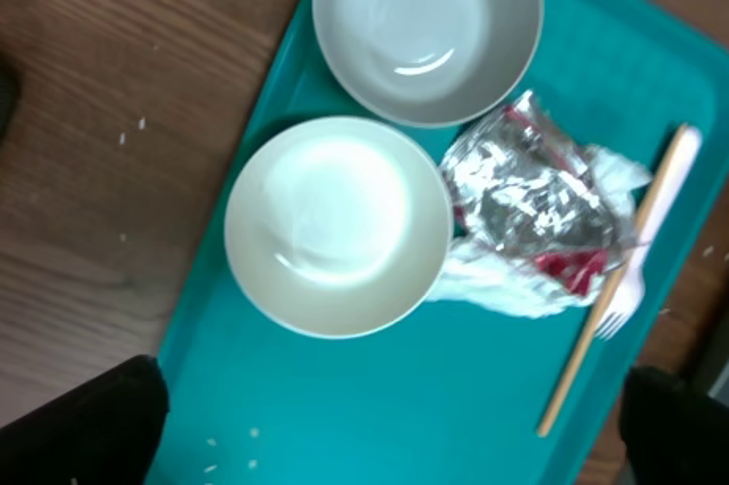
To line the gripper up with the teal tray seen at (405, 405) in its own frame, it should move 7 millimetres right and 204 millimetres down.
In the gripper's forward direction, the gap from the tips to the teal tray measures 180 millimetres.
